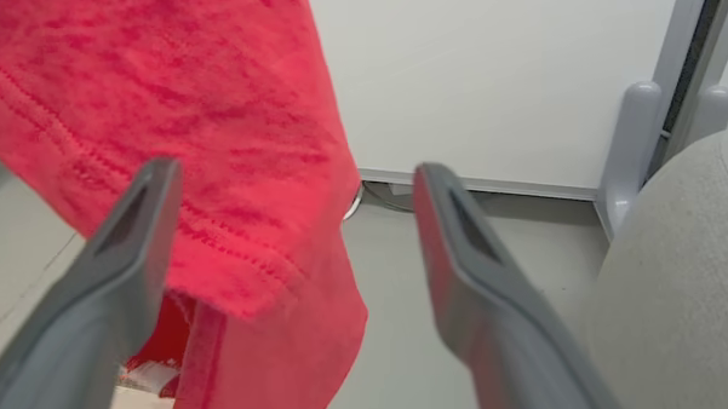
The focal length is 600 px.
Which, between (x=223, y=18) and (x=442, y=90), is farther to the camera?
(x=442, y=90)

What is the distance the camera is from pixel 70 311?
7.1 centimetres

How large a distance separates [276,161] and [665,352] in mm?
357

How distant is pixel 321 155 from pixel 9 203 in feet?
3.06

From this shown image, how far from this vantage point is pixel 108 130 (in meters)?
0.13

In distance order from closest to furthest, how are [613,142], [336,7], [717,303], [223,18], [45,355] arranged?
1. [45,355]
2. [223,18]
3. [717,303]
4. [336,7]
5. [613,142]

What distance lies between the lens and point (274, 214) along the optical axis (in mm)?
137

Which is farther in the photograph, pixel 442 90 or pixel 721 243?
pixel 442 90

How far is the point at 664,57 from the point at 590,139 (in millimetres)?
132

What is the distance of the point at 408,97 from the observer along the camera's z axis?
30.36 inches

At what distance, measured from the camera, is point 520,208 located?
3.014 feet

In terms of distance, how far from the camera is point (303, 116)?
0.13 metres

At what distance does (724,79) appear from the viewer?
0.71 meters

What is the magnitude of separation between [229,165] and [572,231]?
2.663 feet

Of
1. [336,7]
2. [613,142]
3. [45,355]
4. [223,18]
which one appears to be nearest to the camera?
[45,355]

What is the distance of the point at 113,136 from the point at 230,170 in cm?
2.9

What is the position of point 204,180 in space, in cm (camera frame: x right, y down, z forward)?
(-3.8, -0.6, 13.6)

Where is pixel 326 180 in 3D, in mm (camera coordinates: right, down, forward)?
(-9, -6, 139)

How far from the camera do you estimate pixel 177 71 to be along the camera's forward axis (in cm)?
12.9

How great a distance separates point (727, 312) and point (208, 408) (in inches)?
12.05

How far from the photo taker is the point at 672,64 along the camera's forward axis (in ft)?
2.32

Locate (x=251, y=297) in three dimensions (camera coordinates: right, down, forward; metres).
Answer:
(-0.026, 0.021, 0.135)
